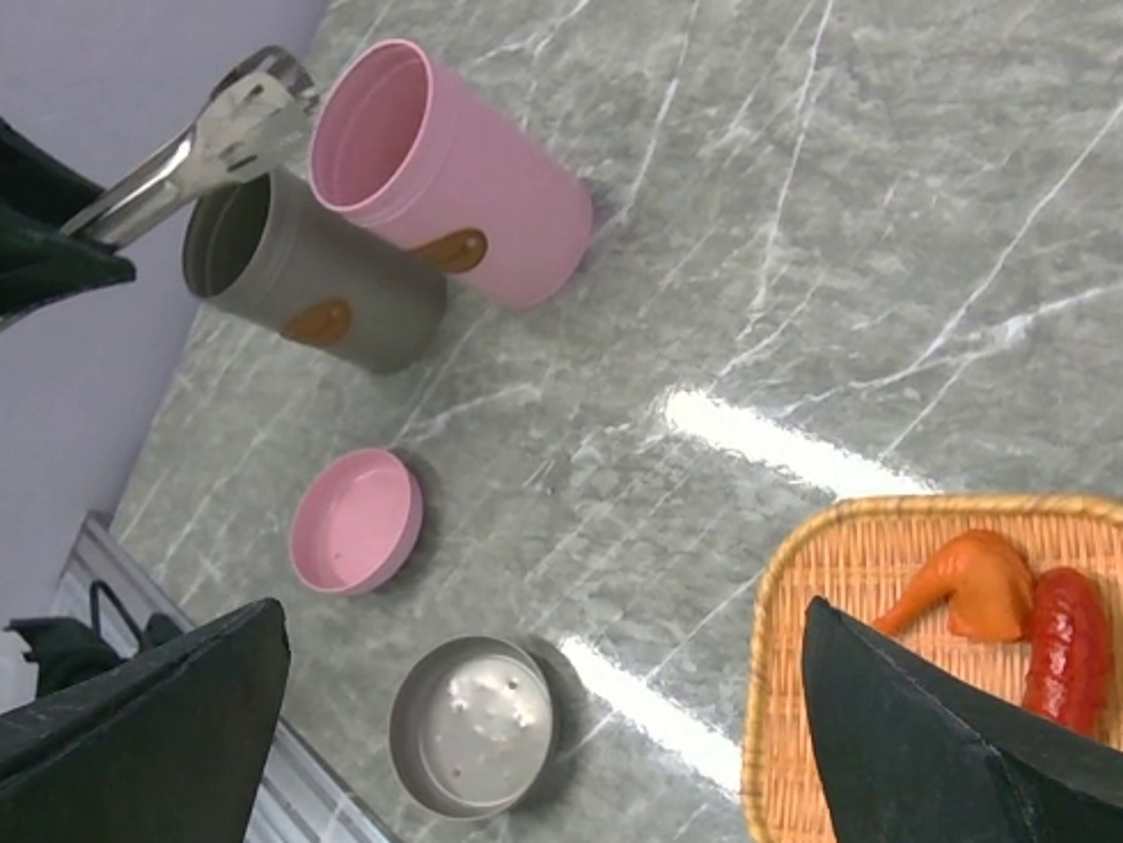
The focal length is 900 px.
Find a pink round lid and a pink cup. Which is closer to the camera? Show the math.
Pink round lid: pixel (358, 516), depth ≈ 67.8 cm
Pink cup: pixel (420, 161), depth ≈ 49.4 cm
Comparison: 49.4 < 67.8
Answer: pink cup
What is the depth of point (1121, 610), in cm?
37.2
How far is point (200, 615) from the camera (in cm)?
79.3
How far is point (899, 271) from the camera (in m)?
0.476
